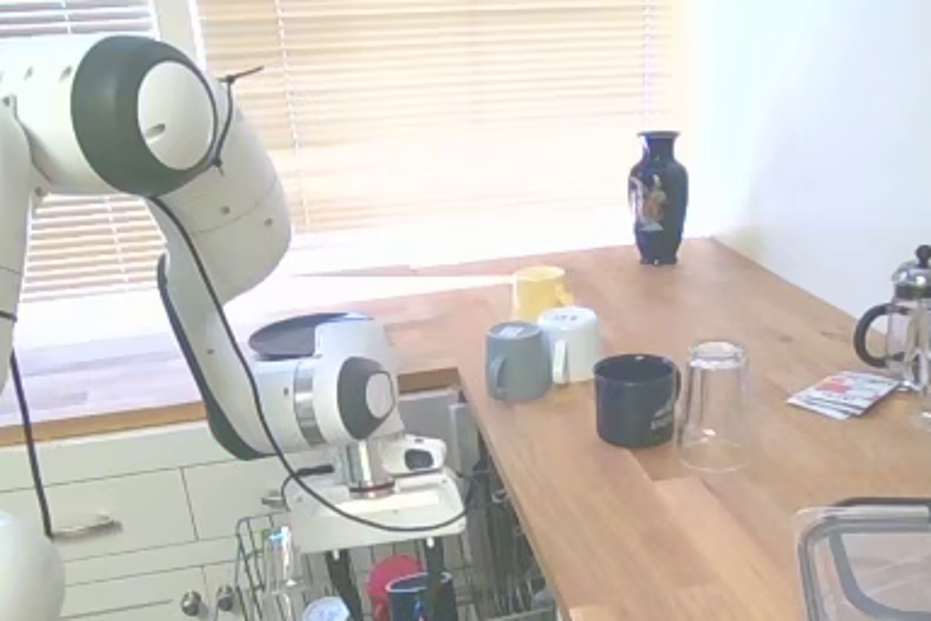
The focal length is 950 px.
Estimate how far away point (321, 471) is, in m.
1.082
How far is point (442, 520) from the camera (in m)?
1.074
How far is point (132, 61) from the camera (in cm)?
59.5
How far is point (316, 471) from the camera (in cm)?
108.2
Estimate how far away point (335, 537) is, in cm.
107.8
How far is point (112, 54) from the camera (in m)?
0.598
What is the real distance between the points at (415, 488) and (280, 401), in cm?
20.0
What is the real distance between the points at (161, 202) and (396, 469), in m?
0.405
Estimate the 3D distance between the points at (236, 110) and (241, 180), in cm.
5.4
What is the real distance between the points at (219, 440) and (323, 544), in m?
0.185
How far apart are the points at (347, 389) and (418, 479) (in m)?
0.163
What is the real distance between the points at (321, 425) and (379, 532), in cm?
18.3
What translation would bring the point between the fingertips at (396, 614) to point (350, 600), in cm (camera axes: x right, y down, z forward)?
-5.1, -2.0, -1.3
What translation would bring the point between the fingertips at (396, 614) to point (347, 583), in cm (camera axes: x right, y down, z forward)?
-5.4, -4.0, -1.5
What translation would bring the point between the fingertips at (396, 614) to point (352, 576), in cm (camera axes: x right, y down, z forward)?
-4.9, -4.8, -1.3
